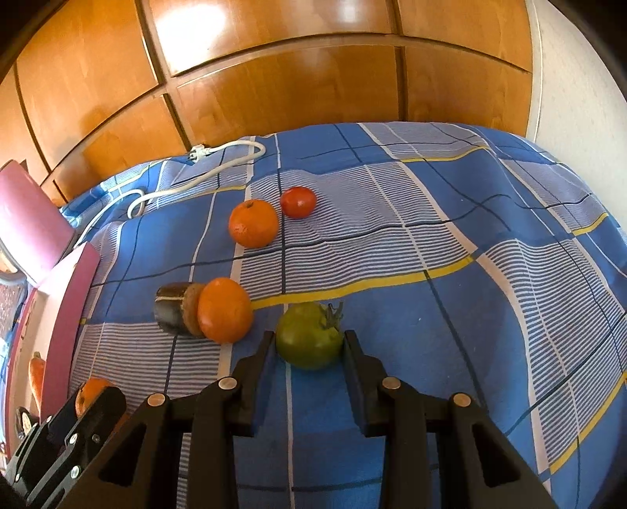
If you stood in front of the camera looking at it, would the eggplant chunk be on your right? Yes
Does hugging the right side of the frame give less or more clearance from the eggplant chunk than hugging the left side? More
